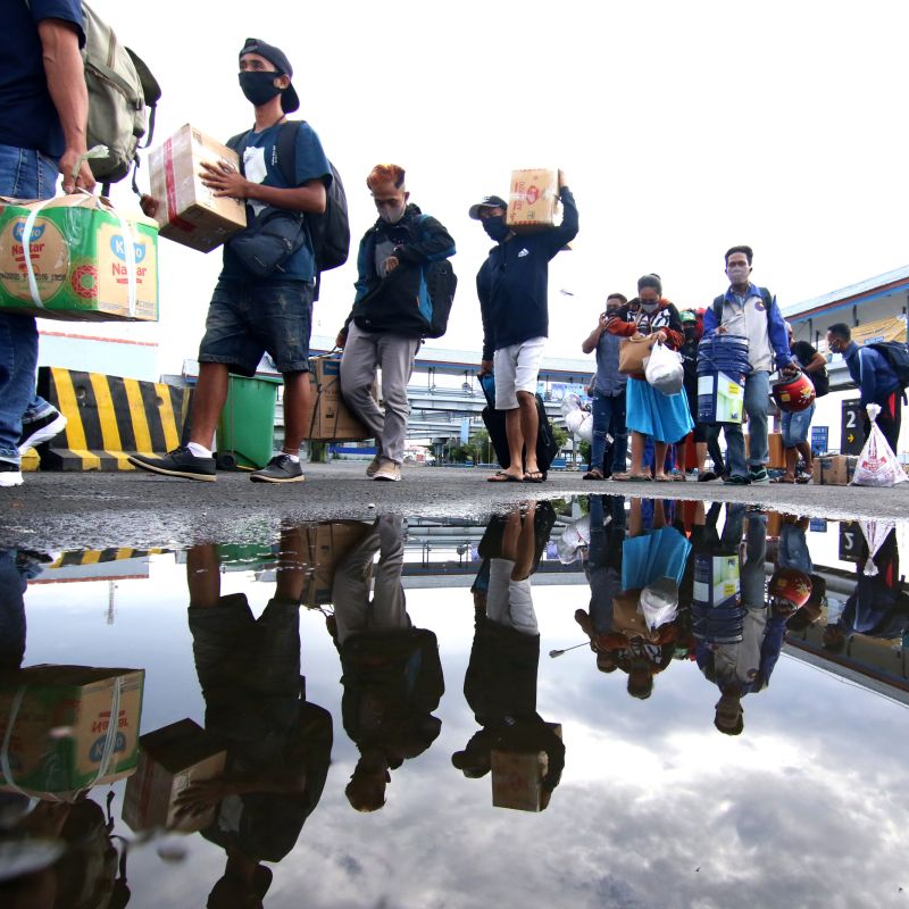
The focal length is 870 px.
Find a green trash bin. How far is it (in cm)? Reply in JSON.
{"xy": [247, 423], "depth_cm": 418.9}
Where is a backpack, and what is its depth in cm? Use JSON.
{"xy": [314, 223], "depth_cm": 296.7}
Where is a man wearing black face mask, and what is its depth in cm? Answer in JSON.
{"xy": [248, 292], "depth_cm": 287.9}
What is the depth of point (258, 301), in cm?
285.0
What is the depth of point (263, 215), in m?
2.834
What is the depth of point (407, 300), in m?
3.125
